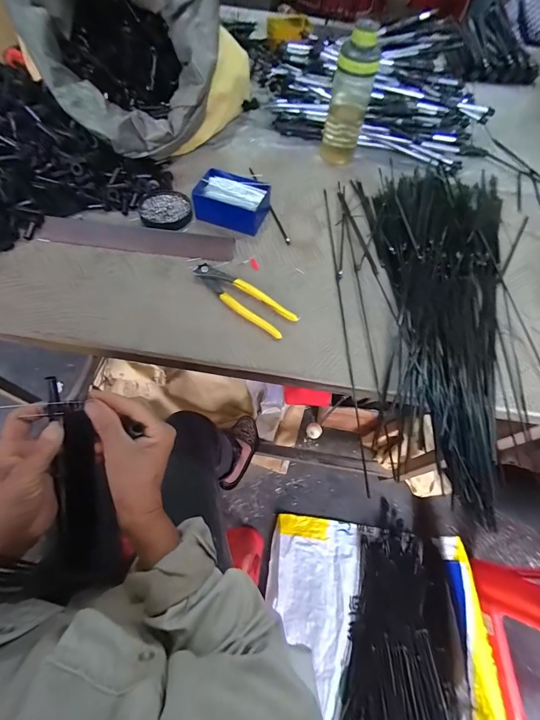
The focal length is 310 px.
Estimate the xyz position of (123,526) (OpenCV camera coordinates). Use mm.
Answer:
(-130, 147, 273)

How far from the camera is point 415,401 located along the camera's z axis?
38.2cm

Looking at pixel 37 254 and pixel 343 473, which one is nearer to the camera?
pixel 37 254

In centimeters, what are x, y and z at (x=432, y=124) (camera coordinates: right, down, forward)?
(31.7, -45.9, 59.9)

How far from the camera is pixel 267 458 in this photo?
3.594 ft

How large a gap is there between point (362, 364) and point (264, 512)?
827 mm

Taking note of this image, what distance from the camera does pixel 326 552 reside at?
987 mm

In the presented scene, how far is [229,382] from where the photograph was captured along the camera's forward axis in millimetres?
1119

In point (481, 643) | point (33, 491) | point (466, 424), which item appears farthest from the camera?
point (481, 643)

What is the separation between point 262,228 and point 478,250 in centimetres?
34.6

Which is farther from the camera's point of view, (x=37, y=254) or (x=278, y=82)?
(x=278, y=82)

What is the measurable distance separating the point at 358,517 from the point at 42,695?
1006 mm

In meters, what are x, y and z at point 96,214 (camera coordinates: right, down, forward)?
(-0.292, -0.244, 0.518)

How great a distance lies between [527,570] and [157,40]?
5.216 ft

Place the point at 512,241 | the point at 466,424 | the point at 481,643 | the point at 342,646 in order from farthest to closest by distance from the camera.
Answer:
the point at 342,646 > the point at 481,643 > the point at 512,241 > the point at 466,424

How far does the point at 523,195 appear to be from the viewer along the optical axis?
621 mm

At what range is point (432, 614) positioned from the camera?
35.35 inches

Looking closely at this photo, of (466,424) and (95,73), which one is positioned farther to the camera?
(95,73)

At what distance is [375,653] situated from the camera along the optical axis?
84.3 cm

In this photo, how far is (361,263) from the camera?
48.5cm

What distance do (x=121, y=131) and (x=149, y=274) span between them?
0.859 ft

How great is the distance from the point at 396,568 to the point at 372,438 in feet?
1.334

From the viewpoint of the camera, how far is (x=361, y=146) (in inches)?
24.51
